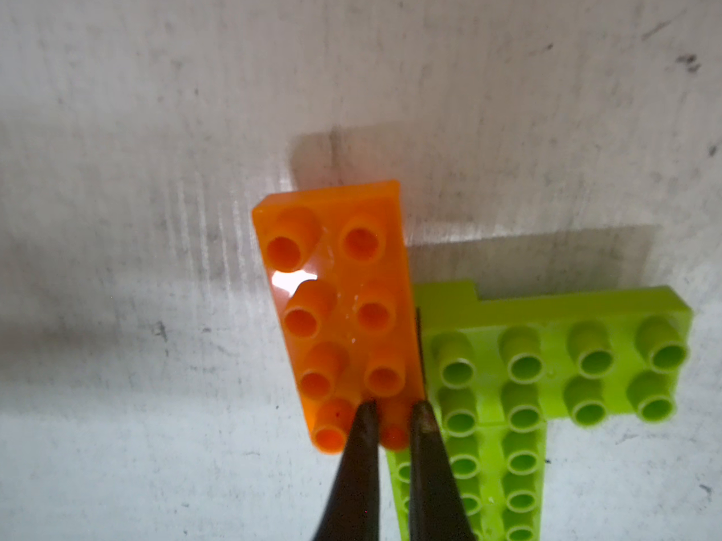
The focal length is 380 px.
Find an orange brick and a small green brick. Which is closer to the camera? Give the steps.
Orange brick: pixel (331, 242), depth ≈ 8.4 cm
Small green brick: pixel (498, 458), depth ≈ 11.0 cm
Comparison: 8.4 < 11.0
Closer: orange brick
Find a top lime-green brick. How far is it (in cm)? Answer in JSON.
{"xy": [582, 356], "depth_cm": 9.2}
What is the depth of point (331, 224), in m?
0.08
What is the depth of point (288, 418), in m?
0.13
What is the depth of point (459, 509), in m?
0.07
